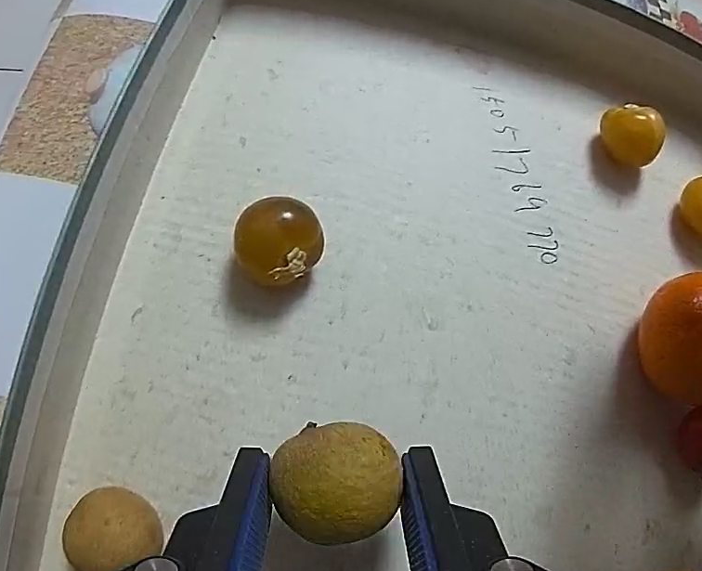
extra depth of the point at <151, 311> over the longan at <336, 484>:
4.8 centimeters
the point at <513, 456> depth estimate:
15.0 centimeters
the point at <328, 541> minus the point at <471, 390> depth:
-4.6 centimeters
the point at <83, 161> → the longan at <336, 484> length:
12.5 centimeters
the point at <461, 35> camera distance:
18.8 centimeters
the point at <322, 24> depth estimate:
18.4 centimeters
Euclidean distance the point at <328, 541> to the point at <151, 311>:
8.1 centimeters
